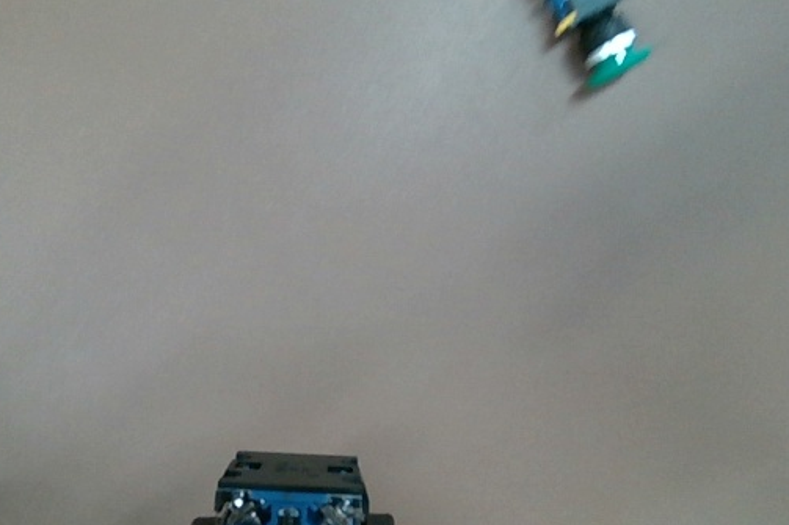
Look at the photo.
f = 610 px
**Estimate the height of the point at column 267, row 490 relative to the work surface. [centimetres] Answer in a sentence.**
Its height is 27.3 centimeters.

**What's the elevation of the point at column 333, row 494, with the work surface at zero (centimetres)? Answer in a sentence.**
It's 27.4 centimeters up.

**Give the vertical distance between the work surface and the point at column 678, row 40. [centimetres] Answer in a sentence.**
Its height is 0.0 centimeters.

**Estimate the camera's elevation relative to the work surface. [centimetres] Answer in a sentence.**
The camera is at 40.6 centimeters.

